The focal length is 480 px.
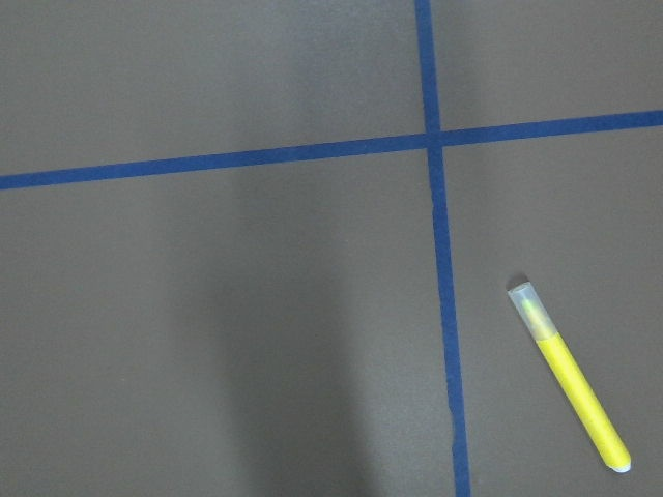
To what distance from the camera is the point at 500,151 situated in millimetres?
315

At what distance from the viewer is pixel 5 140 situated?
0.344 meters

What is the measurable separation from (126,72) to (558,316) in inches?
13.36

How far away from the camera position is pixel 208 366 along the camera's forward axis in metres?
0.339

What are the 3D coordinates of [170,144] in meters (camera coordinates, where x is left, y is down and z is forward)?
(0.113, -0.072, 0.334)

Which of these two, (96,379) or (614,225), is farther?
(96,379)

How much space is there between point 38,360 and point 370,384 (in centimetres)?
24.3

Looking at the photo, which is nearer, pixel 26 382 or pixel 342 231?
pixel 342 231

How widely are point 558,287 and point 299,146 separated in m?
0.197

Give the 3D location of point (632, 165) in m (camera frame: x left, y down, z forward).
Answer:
(-0.194, -0.053, 0.308)

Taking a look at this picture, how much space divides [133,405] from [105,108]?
21.4cm

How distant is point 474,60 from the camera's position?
31.3cm

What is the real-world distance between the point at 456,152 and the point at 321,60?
11.0cm

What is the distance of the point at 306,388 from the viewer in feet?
1.096

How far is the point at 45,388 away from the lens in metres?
0.351

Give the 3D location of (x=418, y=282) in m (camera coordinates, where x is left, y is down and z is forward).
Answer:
(-0.058, 0.024, 0.324)

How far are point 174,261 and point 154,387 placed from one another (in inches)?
3.65

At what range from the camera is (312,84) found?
0.324 m

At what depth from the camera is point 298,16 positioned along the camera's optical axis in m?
0.322

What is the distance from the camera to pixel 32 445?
354 mm
